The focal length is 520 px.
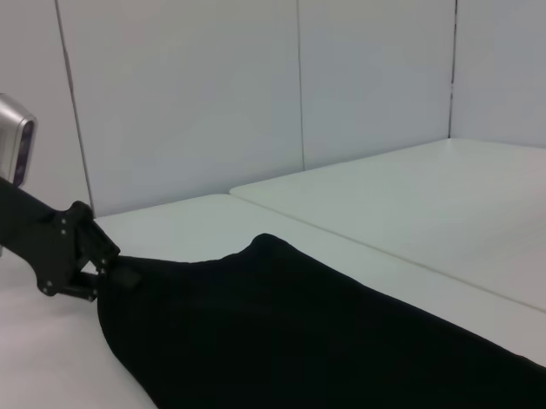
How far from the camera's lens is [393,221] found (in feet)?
2.207

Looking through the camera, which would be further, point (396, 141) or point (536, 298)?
point (396, 141)

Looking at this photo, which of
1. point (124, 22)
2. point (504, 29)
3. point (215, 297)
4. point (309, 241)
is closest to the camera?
point (215, 297)

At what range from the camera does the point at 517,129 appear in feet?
3.433

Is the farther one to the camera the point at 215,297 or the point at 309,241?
the point at 309,241

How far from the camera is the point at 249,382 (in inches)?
13.95

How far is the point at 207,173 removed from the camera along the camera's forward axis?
2.855 ft

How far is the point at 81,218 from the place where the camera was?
469mm

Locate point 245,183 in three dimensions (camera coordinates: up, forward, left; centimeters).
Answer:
(3.6, 91.6, 4.8)

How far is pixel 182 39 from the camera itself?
2.602 ft

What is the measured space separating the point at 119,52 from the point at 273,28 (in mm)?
261

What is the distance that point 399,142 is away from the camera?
1102 millimetres

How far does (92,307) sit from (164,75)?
1.371 feet

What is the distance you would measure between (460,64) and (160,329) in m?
0.924

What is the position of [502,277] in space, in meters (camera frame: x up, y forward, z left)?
(-0.069, 0.500, -0.216)

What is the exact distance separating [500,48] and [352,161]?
363mm

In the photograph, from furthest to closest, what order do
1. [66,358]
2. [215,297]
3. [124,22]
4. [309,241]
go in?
[124,22] > [309,241] > [215,297] > [66,358]

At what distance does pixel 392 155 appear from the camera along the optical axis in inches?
41.72

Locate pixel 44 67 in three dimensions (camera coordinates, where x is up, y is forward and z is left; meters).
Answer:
(0.180, 0.700, 0.299)

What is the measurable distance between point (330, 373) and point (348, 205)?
0.420 meters

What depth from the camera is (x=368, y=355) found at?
374 mm

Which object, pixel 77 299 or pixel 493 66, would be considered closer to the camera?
pixel 77 299

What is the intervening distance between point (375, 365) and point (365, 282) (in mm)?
146
